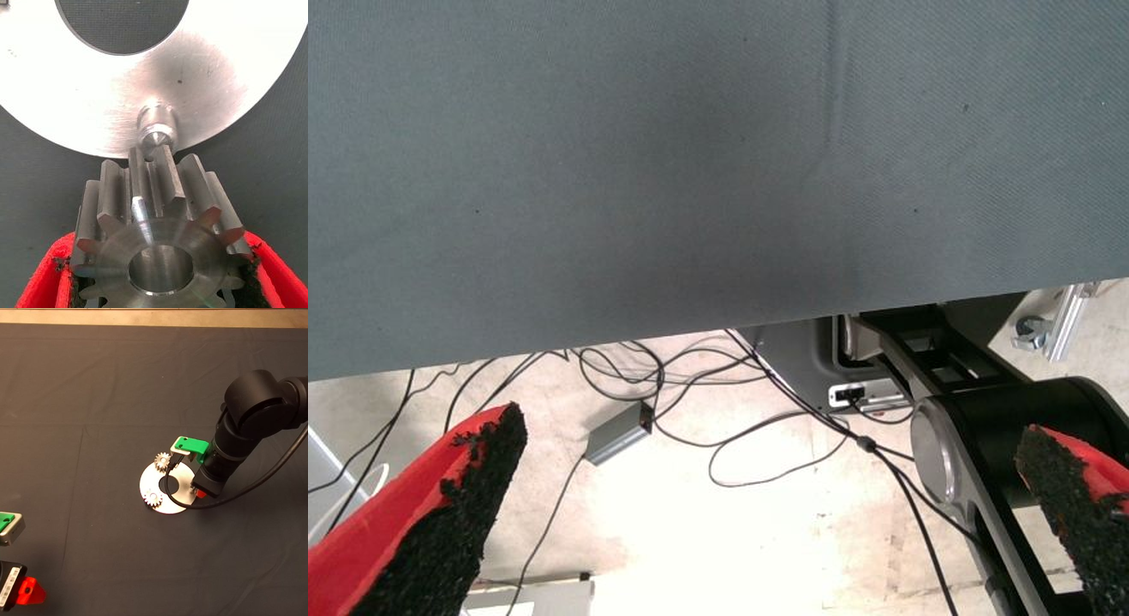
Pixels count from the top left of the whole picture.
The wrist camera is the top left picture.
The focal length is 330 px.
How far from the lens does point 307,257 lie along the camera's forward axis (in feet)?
0.595

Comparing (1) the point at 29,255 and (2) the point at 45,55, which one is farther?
(1) the point at 29,255

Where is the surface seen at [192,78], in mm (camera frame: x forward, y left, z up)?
(136, -15, 31)

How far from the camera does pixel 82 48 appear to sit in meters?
0.133

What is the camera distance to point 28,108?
14.3cm

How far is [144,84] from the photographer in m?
0.138

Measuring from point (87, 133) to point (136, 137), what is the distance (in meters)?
0.022

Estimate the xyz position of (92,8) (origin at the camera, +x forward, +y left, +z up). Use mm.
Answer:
(133, 25, 59)

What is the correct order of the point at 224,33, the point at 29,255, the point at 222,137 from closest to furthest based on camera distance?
the point at 224,33 < the point at 222,137 < the point at 29,255

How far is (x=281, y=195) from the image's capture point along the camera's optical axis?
166 mm

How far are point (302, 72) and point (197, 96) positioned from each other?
45 millimetres

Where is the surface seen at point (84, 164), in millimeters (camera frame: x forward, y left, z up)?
(158, 34, -5)

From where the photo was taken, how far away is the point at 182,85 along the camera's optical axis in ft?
0.451

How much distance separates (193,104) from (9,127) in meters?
0.086

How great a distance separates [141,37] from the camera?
0.448 feet

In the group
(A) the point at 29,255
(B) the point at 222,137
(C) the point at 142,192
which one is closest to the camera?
(C) the point at 142,192

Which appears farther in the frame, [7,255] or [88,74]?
[7,255]

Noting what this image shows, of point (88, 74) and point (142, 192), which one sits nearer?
point (142, 192)

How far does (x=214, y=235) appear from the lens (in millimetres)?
74

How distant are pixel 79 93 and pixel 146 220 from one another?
0.085 metres

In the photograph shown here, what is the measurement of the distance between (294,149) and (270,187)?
21mm

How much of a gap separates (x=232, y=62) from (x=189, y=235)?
84 millimetres

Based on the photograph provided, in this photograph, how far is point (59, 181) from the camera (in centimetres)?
16.3
